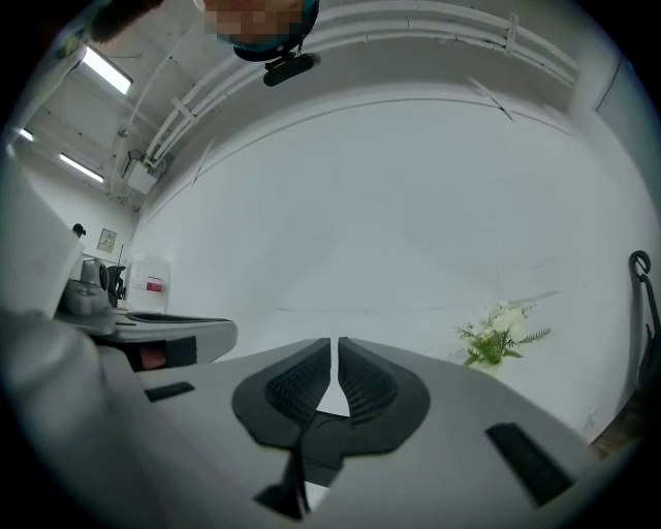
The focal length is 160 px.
Q: the camera and point x=278, y=292 less than 40 inches apart?
A: Yep
Q: Is point x=390, y=186 farther from the camera than point x=444, y=208, or is it the other way around?
A: point x=390, y=186
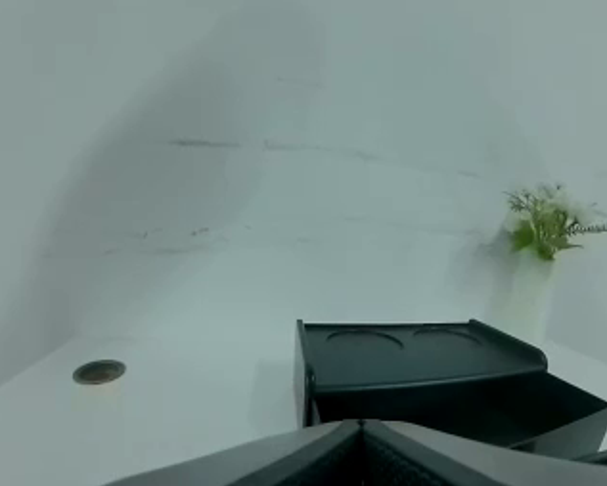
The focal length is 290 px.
Q: the camera and point x=136, y=408 less than 4 inches apart?
A: Nope
Q: Is point x=119, y=146 farther from the camera than point x=594, y=419, or is it the other way around?
A: point x=119, y=146
